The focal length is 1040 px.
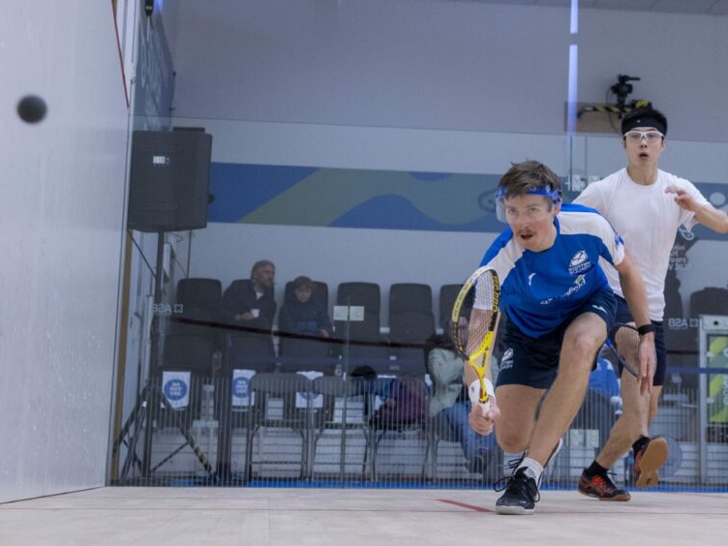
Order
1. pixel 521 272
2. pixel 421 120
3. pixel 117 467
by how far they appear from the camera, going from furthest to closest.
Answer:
pixel 421 120
pixel 117 467
pixel 521 272

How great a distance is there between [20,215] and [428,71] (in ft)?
17.6

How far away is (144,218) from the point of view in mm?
4126

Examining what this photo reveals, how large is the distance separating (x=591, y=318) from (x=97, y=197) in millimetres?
1539

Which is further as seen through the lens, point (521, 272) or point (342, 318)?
point (342, 318)

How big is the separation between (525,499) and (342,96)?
5.18 metres

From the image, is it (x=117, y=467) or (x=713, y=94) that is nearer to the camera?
(x=117, y=467)

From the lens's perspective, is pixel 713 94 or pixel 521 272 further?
pixel 713 94

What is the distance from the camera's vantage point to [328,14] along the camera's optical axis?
22.6ft

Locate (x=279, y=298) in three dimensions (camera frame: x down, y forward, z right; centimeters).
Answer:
(11, 436, -36)

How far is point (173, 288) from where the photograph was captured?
422 centimetres

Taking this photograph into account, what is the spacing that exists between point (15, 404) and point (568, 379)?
3.44 ft

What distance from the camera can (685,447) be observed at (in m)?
4.33

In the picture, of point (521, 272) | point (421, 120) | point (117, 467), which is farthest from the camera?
point (421, 120)

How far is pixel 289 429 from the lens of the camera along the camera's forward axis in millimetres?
4055

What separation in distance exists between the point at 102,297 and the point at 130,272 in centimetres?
66

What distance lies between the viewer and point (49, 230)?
2.11 metres

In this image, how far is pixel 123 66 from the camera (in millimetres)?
3707

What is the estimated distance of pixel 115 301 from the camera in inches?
150

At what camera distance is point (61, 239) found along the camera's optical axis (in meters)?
2.28

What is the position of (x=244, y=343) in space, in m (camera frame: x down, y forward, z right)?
(0.29, 4.22, -0.49)

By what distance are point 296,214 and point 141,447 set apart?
3.94ft

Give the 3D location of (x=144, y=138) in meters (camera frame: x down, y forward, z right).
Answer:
(-0.54, 4.19, -0.89)
